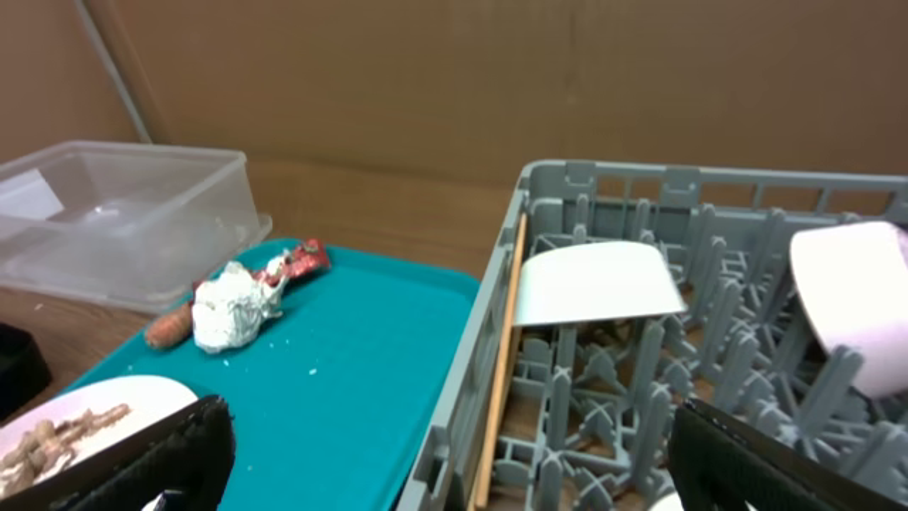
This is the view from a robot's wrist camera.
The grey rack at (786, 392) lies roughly 0.334 meters from the fingertips.
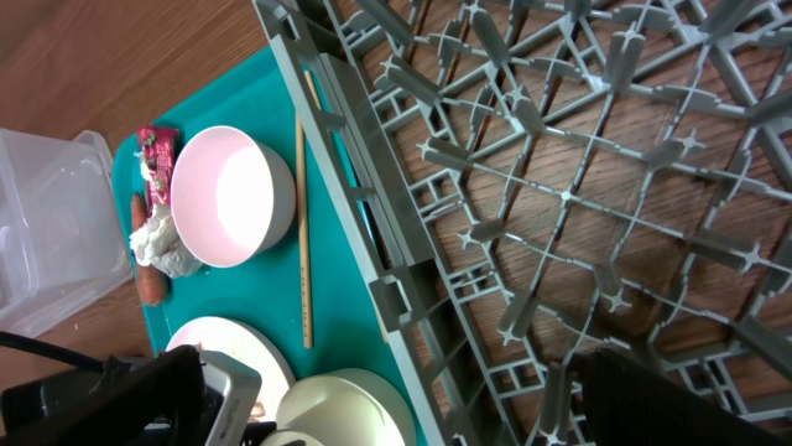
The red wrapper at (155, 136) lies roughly 0.401 meters from the fingertips.
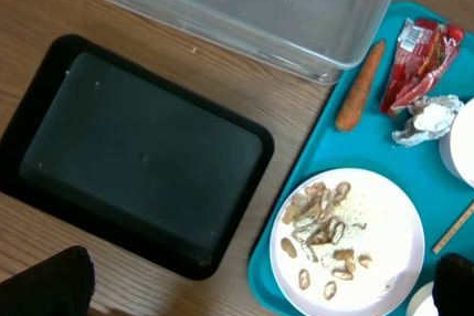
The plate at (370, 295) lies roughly 0.398 meters from the fingertips.
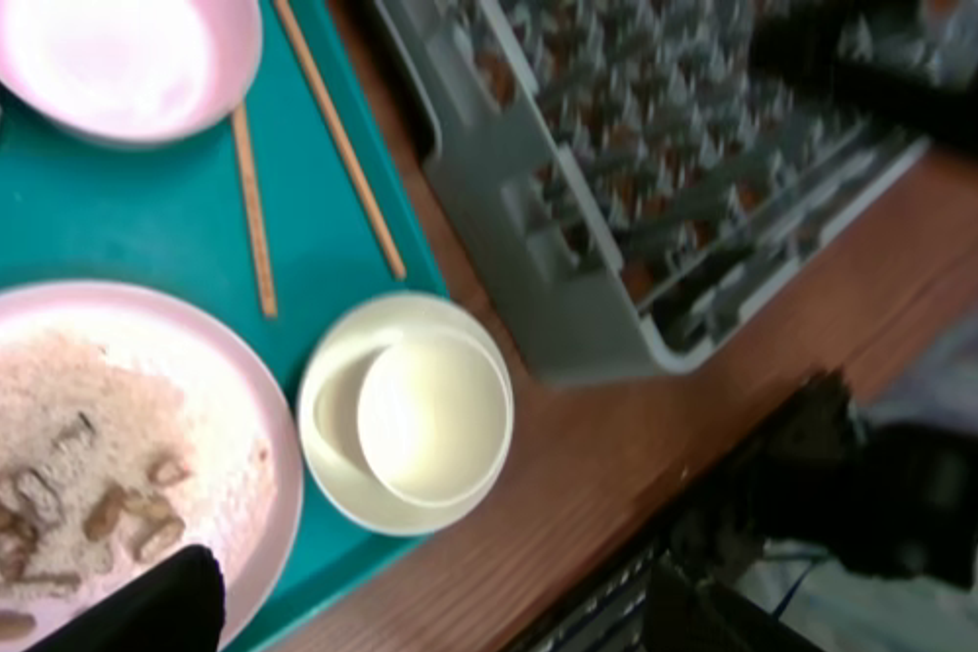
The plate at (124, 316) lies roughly 0.246 meters from the fingertips.
